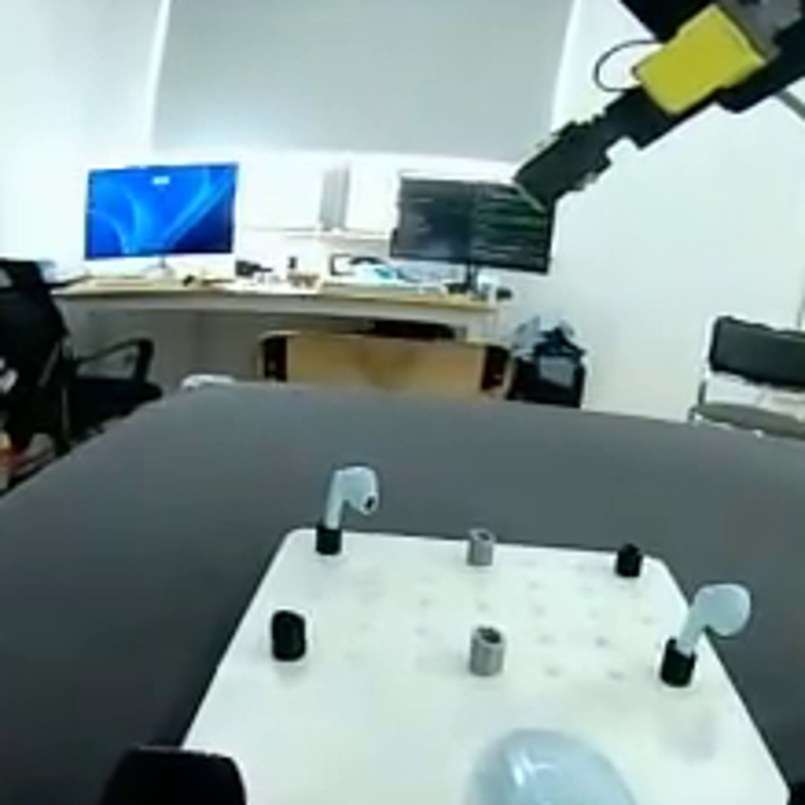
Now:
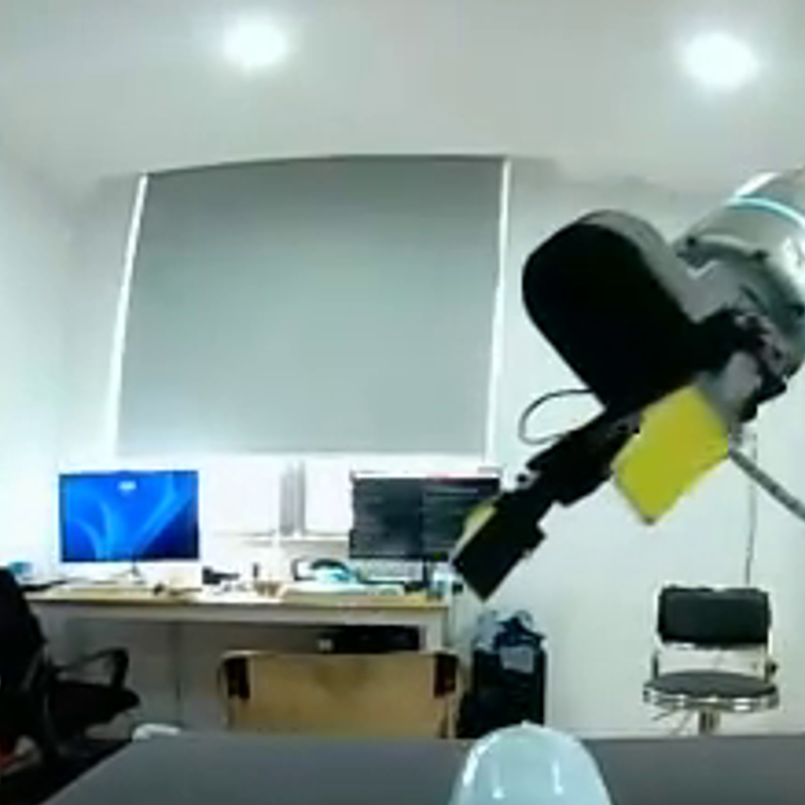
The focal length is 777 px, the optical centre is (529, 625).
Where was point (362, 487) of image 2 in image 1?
[409, 187]
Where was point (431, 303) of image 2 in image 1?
[500, 16]
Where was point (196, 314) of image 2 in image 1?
[246, 16]
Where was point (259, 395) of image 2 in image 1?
[307, 92]
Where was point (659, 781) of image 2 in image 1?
[768, 469]
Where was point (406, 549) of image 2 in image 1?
[451, 252]
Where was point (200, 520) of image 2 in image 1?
[236, 214]
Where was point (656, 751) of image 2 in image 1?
[754, 445]
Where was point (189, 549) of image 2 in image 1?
[222, 243]
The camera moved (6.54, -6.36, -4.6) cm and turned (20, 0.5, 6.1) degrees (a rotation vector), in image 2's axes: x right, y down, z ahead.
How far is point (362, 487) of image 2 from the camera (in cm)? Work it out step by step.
In image 1: (409, 187)
Lens distortion: too large to triangulate
Depth by eye: about 273.4 cm
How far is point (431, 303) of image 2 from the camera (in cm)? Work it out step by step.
In image 1: (500, 16)
Lens distortion: too large to triangulate
Depth by eye: about 274.7 cm
